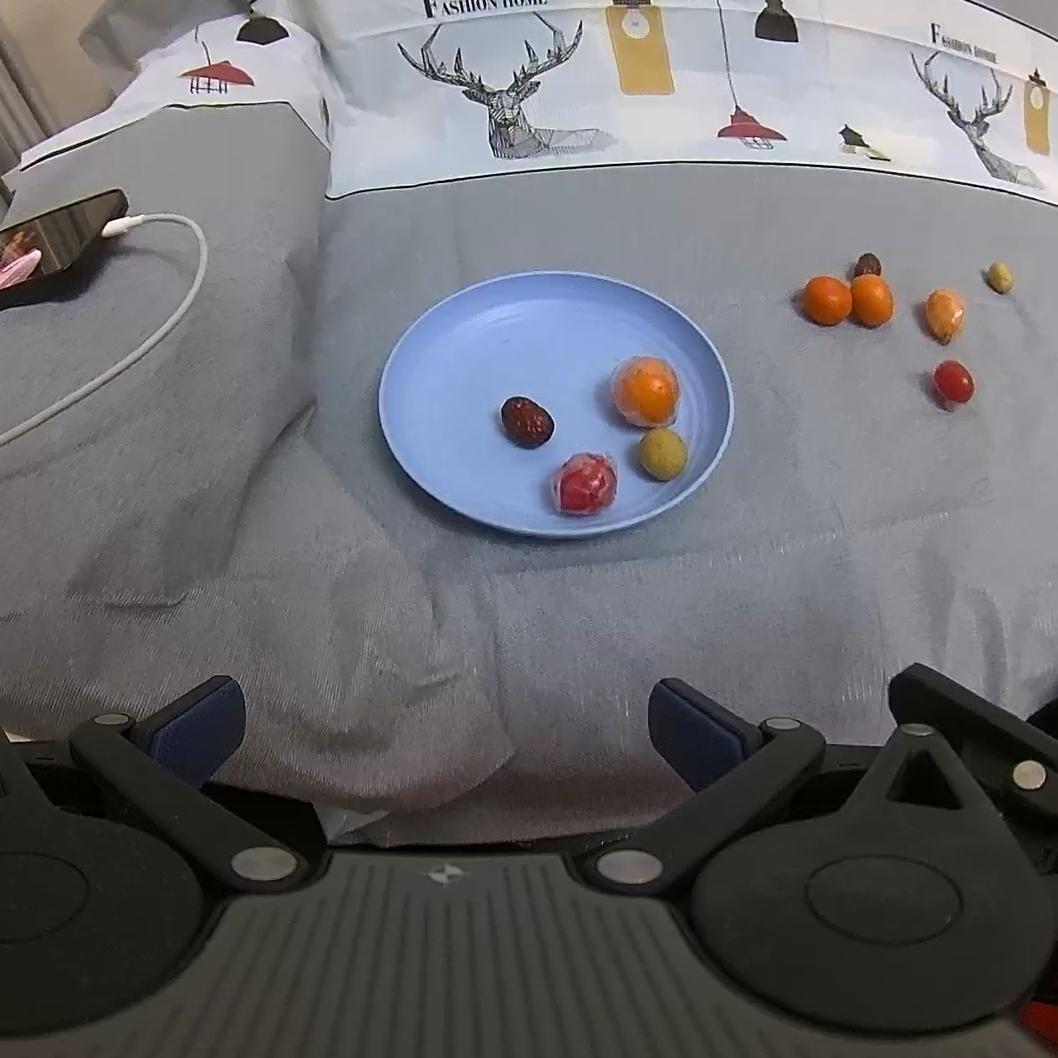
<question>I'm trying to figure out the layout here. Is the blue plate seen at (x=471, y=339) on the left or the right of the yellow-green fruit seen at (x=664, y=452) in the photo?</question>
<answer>left</answer>
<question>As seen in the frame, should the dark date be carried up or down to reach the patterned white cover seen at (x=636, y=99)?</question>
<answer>up</answer>
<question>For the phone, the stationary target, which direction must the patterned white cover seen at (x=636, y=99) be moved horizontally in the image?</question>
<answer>left</answer>
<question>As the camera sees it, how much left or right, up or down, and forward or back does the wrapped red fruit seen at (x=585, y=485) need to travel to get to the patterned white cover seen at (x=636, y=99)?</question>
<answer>12.6 centimeters right, 42.3 centimeters up, 21.3 centimeters forward</answer>
